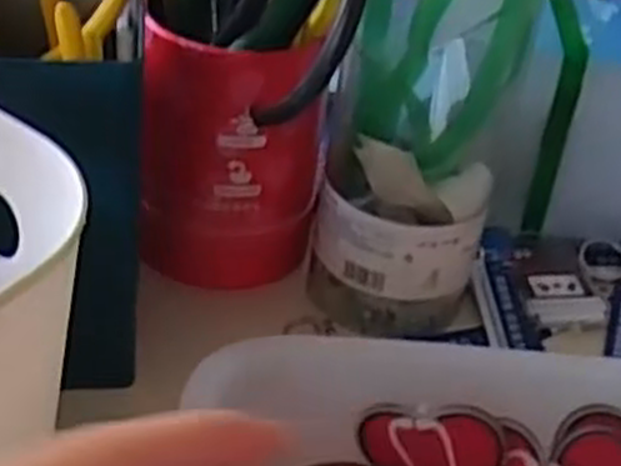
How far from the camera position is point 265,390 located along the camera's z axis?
0.349 meters

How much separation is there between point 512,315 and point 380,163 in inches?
3.96

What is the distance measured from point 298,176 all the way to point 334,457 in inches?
5.33

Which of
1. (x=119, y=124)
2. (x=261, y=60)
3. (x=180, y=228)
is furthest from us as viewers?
(x=180, y=228)

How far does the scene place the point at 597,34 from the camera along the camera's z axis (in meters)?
0.491

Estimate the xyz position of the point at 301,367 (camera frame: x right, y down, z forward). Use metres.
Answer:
(-0.003, 0.048, 0.357)

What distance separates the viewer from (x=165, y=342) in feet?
1.470

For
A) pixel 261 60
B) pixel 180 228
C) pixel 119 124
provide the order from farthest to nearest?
pixel 180 228 > pixel 261 60 > pixel 119 124

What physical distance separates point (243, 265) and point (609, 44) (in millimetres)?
202

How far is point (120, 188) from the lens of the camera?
1.150ft

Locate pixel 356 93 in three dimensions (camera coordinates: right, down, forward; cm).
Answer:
(1.9, -5.9, 42.2)

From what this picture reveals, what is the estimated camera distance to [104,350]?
1.273ft

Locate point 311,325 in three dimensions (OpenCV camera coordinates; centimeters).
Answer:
(0.0, 4.2, 45.5)

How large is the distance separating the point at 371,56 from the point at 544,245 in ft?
0.501

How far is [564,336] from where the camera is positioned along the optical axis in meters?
0.473

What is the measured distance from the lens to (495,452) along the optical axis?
1.156 feet

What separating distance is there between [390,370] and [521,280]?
0.135 metres

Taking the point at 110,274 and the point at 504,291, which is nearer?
the point at 110,274

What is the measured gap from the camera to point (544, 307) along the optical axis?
481 millimetres

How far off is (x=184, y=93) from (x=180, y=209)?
2.30 inches

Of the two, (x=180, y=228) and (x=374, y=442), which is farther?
(x=180, y=228)

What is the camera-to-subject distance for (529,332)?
466 millimetres

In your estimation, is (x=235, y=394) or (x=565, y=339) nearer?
(x=235, y=394)
